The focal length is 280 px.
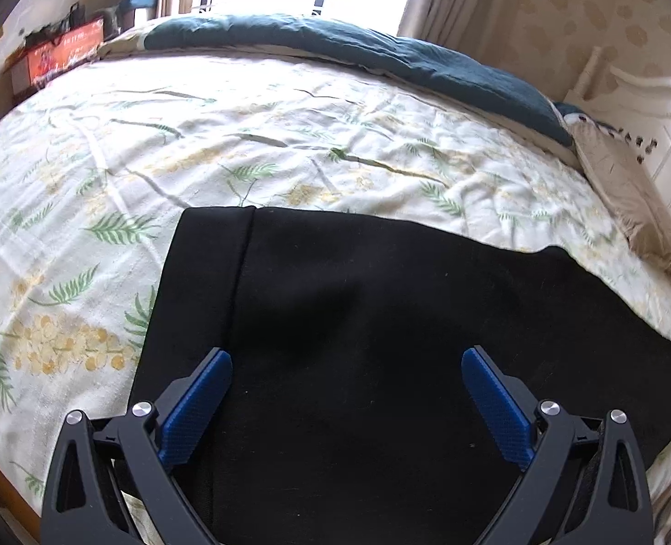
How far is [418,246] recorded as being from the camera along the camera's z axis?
0.156 m

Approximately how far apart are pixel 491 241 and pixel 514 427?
0.200m

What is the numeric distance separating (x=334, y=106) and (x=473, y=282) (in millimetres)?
310

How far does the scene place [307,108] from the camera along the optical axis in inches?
12.36

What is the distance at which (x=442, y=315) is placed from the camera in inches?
5.07

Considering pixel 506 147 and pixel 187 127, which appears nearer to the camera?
pixel 187 127

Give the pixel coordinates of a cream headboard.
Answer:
[669, 125]

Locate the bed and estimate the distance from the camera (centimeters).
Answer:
(210, 147), 21.8 centimeters

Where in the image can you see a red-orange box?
(63, 51)

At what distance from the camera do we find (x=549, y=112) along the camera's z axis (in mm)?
529

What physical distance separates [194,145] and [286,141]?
0.089 m

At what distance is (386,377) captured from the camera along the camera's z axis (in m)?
0.108

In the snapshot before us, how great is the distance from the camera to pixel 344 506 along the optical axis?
0.078m

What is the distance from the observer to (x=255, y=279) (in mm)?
128

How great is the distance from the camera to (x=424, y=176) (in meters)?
0.266

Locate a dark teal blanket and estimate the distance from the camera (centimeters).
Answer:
(348, 60), 52.5 centimeters

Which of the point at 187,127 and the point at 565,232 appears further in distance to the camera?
the point at 565,232

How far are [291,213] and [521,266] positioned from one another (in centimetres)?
16.3

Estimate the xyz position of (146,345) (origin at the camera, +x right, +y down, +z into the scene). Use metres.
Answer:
(-0.084, 0.032, 0.102)

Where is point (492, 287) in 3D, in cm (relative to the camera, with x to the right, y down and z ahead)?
(9.4, 0.9, 15.1)

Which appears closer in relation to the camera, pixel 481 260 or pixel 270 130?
pixel 481 260
